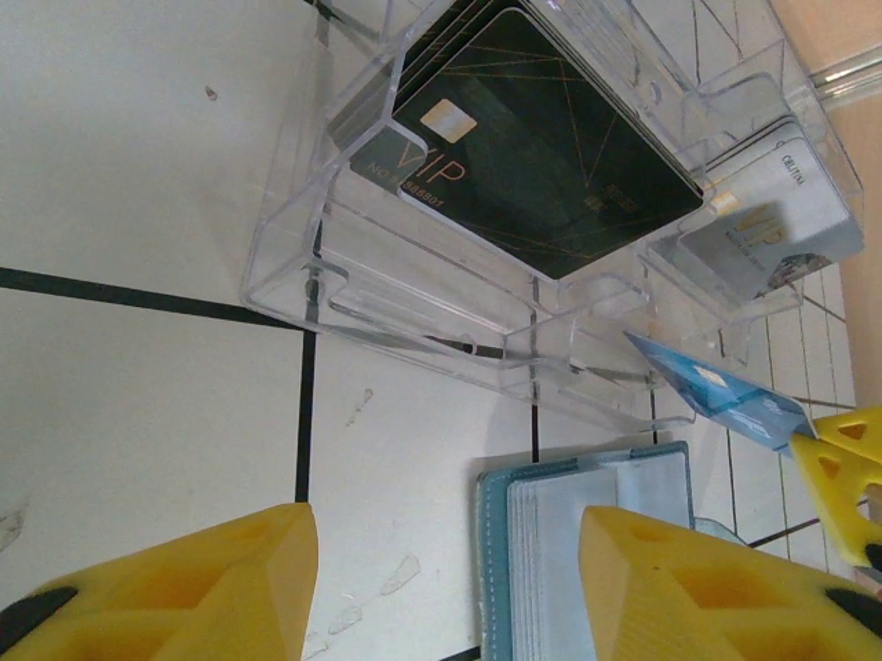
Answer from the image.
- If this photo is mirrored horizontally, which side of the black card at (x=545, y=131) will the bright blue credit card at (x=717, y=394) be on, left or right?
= left
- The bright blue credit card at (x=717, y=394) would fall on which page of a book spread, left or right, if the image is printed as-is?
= right
